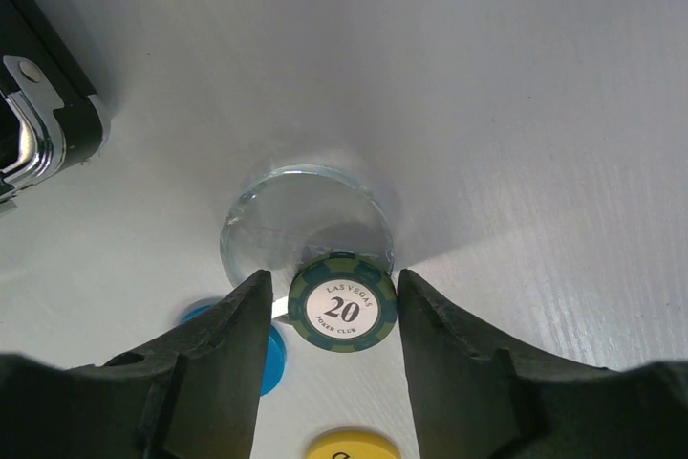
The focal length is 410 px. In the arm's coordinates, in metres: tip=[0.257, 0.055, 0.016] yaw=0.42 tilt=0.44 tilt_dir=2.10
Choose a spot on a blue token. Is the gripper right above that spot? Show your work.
Blue token: at (278, 360)
Spot straight below the gripper: (335, 276)
Gap right in the picture ≈ -0.025 m
Gap up in the picture ≈ -0.046 m
Picture right, in the arm's axes = (cos(yaw), sin(yaw)) = (cos(0.42), sin(0.42)) = (0.913, 0.408)
Picture up, in the arm's axes = (-sin(yaw), cos(yaw)) = (-0.408, 0.913)
Move = gap right × picture right + gap up × picture up = -0.025 × (0.913, 0.408) + (-0.046) × (-0.408, 0.913) = (-0.004, -0.052) m
Goal = tip + move = (0.257, 0.055) + (-0.004, -0.052) = (0.253, 0.003) m
Length of the move = √((-0.004)² + (-0.052)²) = 0.052 m
Lined up (within 0.02 m)? 0.052 ≥ 0.02, so no
